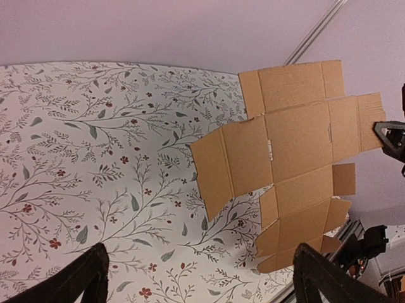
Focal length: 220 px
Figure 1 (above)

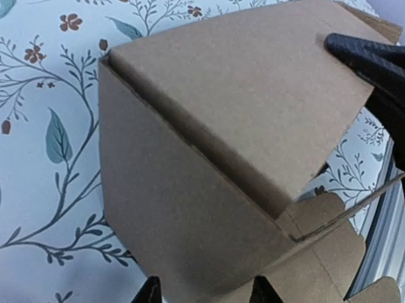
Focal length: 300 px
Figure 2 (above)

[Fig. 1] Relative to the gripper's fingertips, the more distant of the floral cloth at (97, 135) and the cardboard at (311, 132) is the floral cloth.
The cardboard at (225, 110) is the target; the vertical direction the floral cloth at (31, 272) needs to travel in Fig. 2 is up.
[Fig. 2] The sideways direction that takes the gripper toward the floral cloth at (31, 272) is left.
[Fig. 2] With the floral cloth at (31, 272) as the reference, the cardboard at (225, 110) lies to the right in the picture.
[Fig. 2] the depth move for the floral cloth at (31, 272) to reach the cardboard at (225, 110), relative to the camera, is closer
